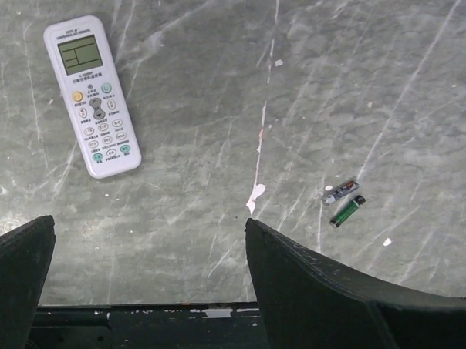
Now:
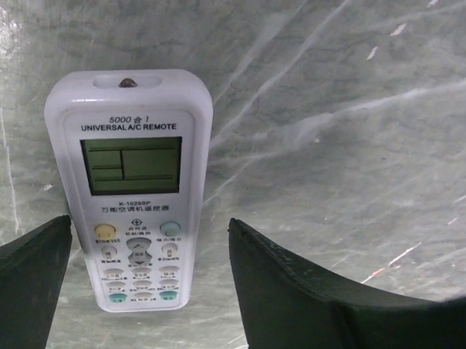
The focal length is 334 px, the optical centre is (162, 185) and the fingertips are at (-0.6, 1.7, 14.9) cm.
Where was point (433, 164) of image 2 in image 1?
[225, 46]
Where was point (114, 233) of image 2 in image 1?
[82, 97]
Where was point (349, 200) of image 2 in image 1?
[201, 77]
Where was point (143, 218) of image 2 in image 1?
[92, 83]
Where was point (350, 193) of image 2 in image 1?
[198, 72]
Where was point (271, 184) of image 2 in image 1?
[155, 75]
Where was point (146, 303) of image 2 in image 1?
[116, 161]
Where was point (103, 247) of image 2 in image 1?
[79, 110]
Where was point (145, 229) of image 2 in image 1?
[95, 90]
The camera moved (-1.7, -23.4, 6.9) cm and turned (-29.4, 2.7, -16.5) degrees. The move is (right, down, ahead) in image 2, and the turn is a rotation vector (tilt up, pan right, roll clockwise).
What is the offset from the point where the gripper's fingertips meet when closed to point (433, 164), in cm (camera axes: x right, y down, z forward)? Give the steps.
Same point in image 1: (225, 46)
Lens distortion: small
Corrected for the turn = (225, 46) rotated by (29.4, -2.7, 16.5) degrees = (319, -194)
Disparity in y = -194 − 164 = -358 px
Pixels from centre = -194 − 185 = -379 px
Depth = (focal length × move down − pixels from centre × move ahead) ÷ disparity = (334 × (-23.4) − (-379) × 6.9) ÷ (-358) = (-7815.6 − (-2615.1)) ÷ (-358) = -5200.5 ÷ (-358) = 14.5 cm
Right of the camera ≈ 12.0 cm
Down from the camera ≈ -0.9 cm
From the fingertips = (right, down, depth) − fingertips = (12.0, -0.9, 14.5) − (-0.6, 1.7, 14.9) = (12.6, -2.6, -0.4) cm
If I closed now, would that point be between the fingertips? no
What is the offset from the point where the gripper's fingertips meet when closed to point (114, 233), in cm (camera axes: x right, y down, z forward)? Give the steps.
Same point in image 1: (82, 97)
Lens distortion: small
Corrected for the turn = (82, 97) rotated by (29.4, -2.7, 16.5) degrees = (103, -174)
Disparity in y = -174 − 233 = -407 px
Pixels from centre = -174 − 185 = -359 px
Depth = (focal length × move down − pixels from centre × move ahead) ÷ disparity = (334 × (-23.4) − (-359) × 6.9) ÷ (-407) = (-7815.6 − (-2477.1)) ÷ (-407) = -5338.5 ÷ (-407) = 13.1 cm
Right of the camera = (x − centre x) × depth ÷ focal length = (114 − 162) × 13.1 ÷ 334 = -1.9 cm
Down from the camera = (y − centre y) × depth ÷ focal length = (233 − 185) × 13.1 ÷ 334 = 1.9 cm
From the fingertips = (right, down, depth) − fingertips = (-1.9, 1.9, 13.1) − (-0.6, 1.7, 14.9) = (-1.3, 0.2, -1.8) cm
If I closed now, would that point be between the fingertips? maybe
